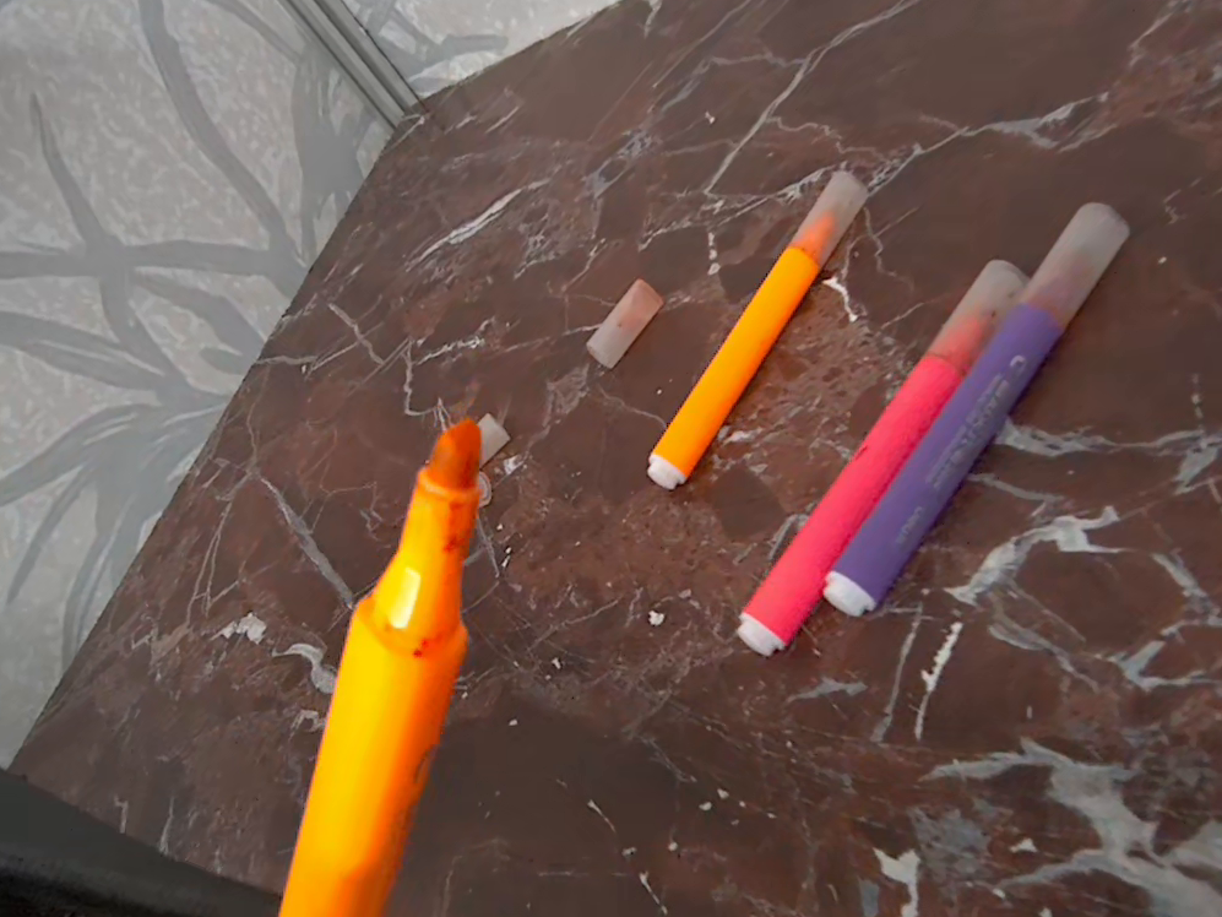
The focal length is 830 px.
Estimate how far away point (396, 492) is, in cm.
43.9
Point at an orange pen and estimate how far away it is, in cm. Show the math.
Pixel: (403, 654)
Edges: (324, 733), (428, 764)
Size in pixels = sqrt((428 - 324)^2 + (764 - 733)^2) = 109 px
True size ≈ 1.4 cm
Distance = focal length * true size / size in pixels = 830 * 1.4 / 109 = 10.7 cm
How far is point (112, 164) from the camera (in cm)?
66.2
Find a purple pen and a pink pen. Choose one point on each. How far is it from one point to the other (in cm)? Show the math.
Purple pen: at (918, 495), depth ≈ 23.4 cm
Pink pen: at (787, 597), depth ≈ 24.4 cm
Difference in the image plane ≈ 4.4 cm
Depth difference = 24.4 - 23.4 = 1.0 cm
Straight-line distance = sqrt(difference in the image plane^2 + depth difference^2) = sqrt(4.4^2 + 1.0^2) = 4.5 cm
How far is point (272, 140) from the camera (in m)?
0.75
